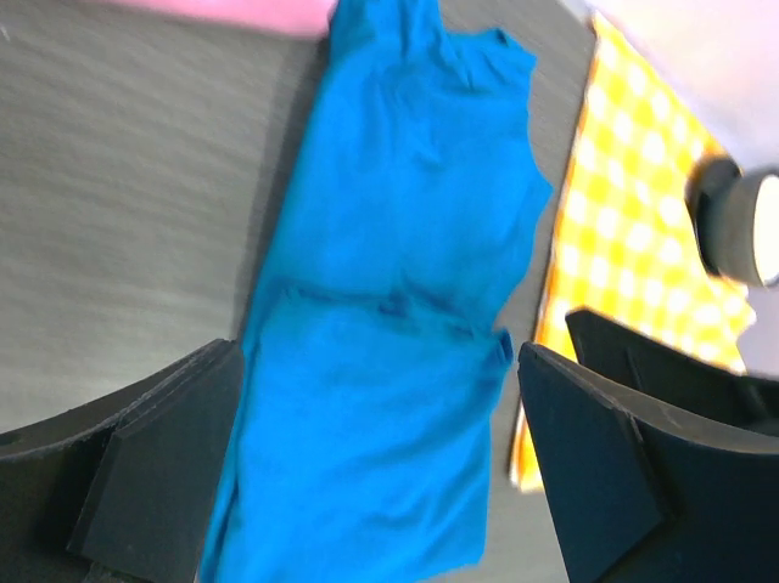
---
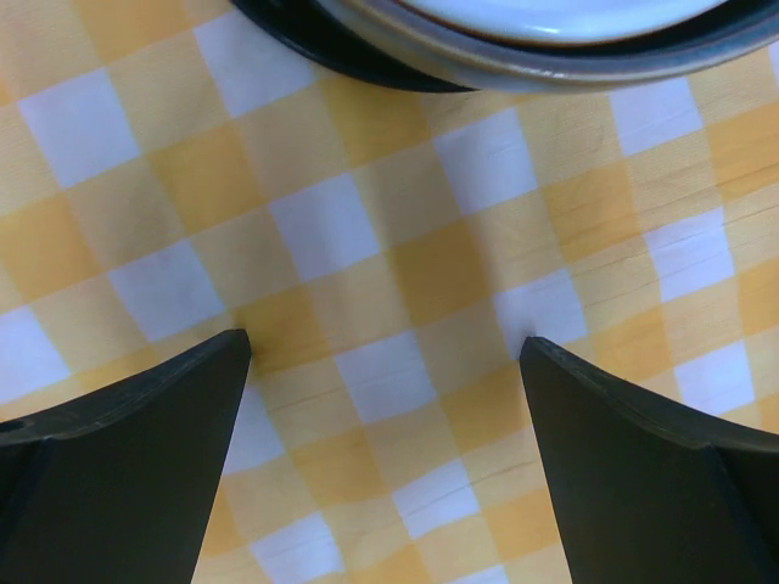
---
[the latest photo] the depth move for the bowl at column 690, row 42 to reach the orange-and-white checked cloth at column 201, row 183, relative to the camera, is farther
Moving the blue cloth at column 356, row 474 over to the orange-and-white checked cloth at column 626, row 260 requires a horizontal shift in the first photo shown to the right.
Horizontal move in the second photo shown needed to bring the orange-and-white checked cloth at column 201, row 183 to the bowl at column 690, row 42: right.
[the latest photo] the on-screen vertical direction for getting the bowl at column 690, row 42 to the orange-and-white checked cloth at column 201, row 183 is down
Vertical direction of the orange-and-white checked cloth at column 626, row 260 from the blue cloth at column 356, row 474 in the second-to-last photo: up
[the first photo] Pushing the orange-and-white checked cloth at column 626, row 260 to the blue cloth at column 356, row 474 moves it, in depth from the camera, closer
